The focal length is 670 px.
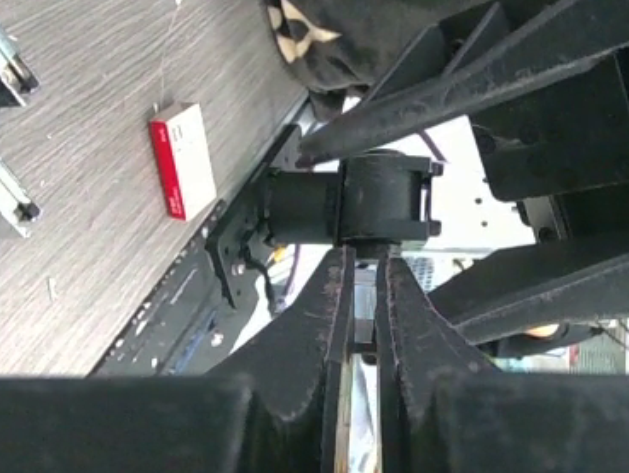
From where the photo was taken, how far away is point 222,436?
0.04 metres

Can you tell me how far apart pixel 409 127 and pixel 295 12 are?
465 mm

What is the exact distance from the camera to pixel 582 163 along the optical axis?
0.609ft

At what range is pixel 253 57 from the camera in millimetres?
566

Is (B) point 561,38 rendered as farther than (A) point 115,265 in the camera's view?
No

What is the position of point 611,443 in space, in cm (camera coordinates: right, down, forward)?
(1.4, 1.0, 3.2)

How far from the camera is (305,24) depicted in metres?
0.58

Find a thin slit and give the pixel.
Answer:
(367, 260)

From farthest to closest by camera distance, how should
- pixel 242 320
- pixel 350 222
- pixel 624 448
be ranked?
pixel 242 320, pixel 350 222, pixel 624 448

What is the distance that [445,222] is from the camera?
52.5 cm

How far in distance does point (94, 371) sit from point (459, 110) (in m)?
0.30

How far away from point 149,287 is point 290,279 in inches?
9.22

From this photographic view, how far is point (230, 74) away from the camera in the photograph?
0.53 m

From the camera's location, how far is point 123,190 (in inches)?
15.84

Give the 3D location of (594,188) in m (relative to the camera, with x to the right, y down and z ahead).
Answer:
(0.080, -0.014, 0.185)

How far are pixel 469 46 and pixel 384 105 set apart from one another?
3.7 cm

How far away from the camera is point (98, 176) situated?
14.94 inches

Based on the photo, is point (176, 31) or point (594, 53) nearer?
point (594, 53)
